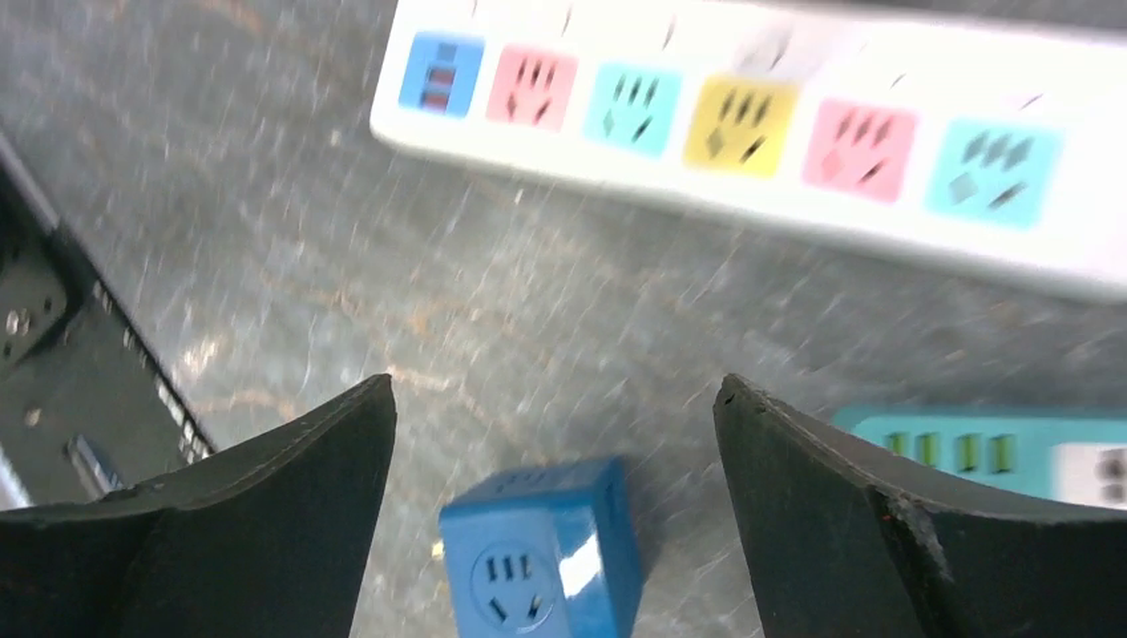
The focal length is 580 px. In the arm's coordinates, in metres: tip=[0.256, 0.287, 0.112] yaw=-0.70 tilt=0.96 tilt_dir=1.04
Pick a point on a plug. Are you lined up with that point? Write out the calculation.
Plug: pixel (537, 531)
Where the gripper would land if lowered straight down: (615, 370)
Error right in the picture ~ -0.019 m
Error up in the picture ~ -0.053 m
Picture right, in the arm's axes = (cos(yaw), sin(yaw)) = (cos(-0.70), sin(-0.70)) = (0.765, -0.644)
Picture up, in the arm's axes = (-sin(yaw), cos(yaw)) = (0.644, 0.765)
Move = error right * picture right + error up * picture up = -0.019 * (0.765, -0.644) + (-0.053) * (0.644, 0.765) = (-0.049, -0.028) m
Target = tip + move = (0.256, 0.287) + (-0.049, -0.028) = (0.207, 0.259) m
Distance to move = sqrt((-0.049)**2 + (-0.028)**2) = 0.056 m
Lined up (within 0.02 m)? 0.056 >= 0.02, so no
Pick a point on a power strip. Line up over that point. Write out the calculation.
Power strip: pixel (909, 136)
Where the gripper would land if lowered straight down: (615, 370)
Error right in the picture ~ 0.108 m
Error up in the picture ~ 0.082 m
Picture right, in the arm's axes = (cos(yaw), sin(yaw)) = (cos(-0.70), sin(-0.70)) = (0.765, -0.644)
Picture up, in the arm's axes = (-sin(yaw), cos(yaw)) = (0.644, 0.765)
Move = error right * picture right + error up * picture up = 0.108 * (0.765, -0.644) + 0.082 * (0.644, 0.765) = (0.135, -0.007) m
Target = tip + move = (0.256, 0.287) + (0.135, -0.007) = (0.391, 0.280) m
Distance to move = sqrt(0.135**2 + (-0.007)**2) = 0.135 m
Lined up to begin with (within 0.02 m)? 0.135 >= 0.02, so no
